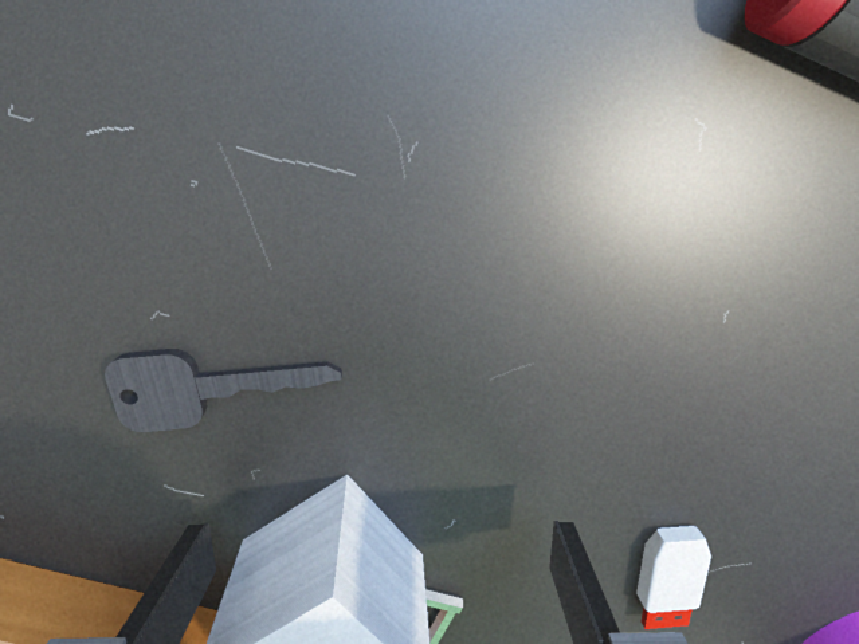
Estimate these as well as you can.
remaining TCP advance to pixel (388, 387) (centimetres) = 1
left or right from the fingertips to the key at (188, 389) = left
fingertips to the hex key at (446, 612) (centimetres) = 2 to the right, 4 down, 1 forward
fingers to pixel (308, 421) forward along the tool axis (centimetres) = 1
